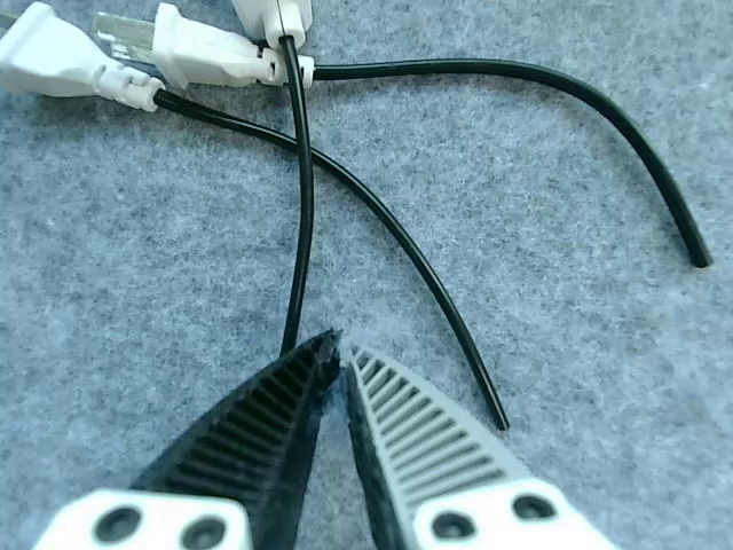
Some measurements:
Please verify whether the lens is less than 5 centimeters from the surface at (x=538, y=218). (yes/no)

No.

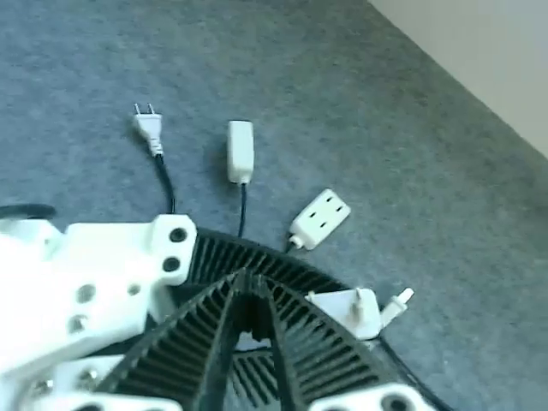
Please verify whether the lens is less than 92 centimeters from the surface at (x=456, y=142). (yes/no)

Yes.

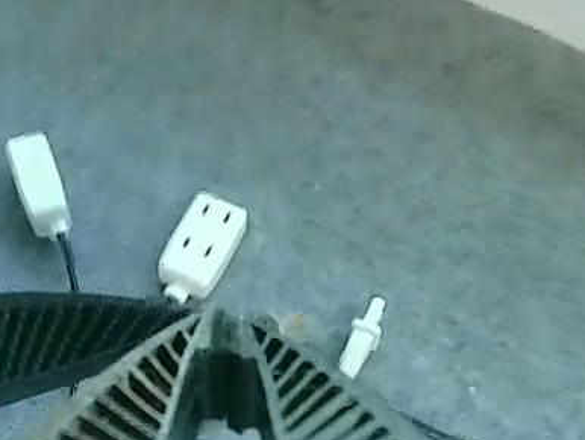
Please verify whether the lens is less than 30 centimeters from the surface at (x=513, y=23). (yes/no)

No.

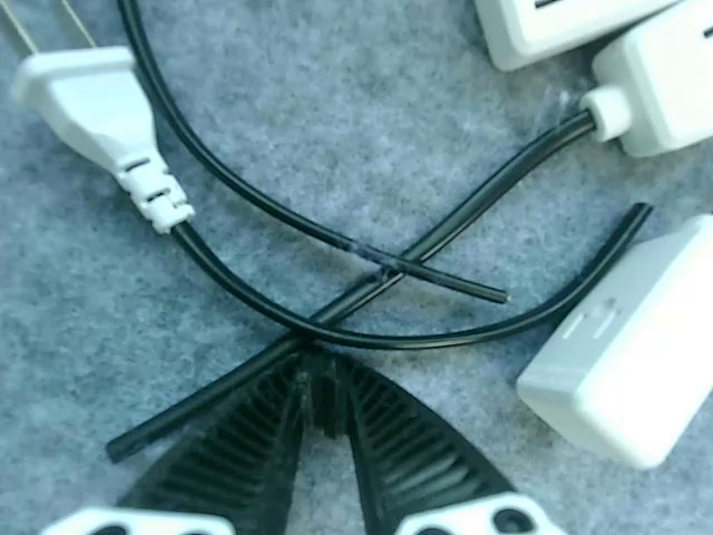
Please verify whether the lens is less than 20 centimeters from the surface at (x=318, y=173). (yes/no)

Yes.

